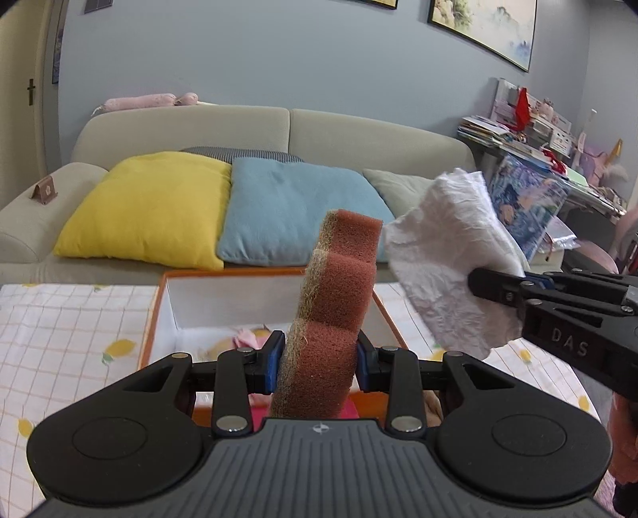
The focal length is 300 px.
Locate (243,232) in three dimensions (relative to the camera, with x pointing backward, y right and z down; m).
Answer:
(-0.575, -0.155, -0.070)

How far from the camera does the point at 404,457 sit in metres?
0.049

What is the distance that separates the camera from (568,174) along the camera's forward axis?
3.375 ft

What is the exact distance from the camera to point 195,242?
543 millimetres

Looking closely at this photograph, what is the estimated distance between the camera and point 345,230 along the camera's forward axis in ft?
0.481

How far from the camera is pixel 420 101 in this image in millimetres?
1321

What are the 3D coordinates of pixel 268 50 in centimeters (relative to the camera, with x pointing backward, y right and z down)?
(-106.2, -23.3, -98.0)

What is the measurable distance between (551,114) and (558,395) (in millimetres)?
1728

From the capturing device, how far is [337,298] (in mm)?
131

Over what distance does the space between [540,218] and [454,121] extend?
35.52 inches

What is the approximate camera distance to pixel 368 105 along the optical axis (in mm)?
1297

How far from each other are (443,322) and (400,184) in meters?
0.731

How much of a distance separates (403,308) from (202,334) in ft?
1.252

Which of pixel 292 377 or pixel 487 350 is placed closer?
pixel 292 377

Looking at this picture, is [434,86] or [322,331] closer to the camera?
[322,331]

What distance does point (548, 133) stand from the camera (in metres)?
1.259

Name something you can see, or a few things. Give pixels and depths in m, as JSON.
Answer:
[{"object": "orange-rimmed box", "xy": [156, 315], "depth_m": 0.324}, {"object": "upright sponge", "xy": [339, 295], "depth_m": 0.131}, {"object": "worktop", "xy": [71, 318], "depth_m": 0.395}]

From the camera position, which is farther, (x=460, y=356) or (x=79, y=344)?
(x=79, y=344)
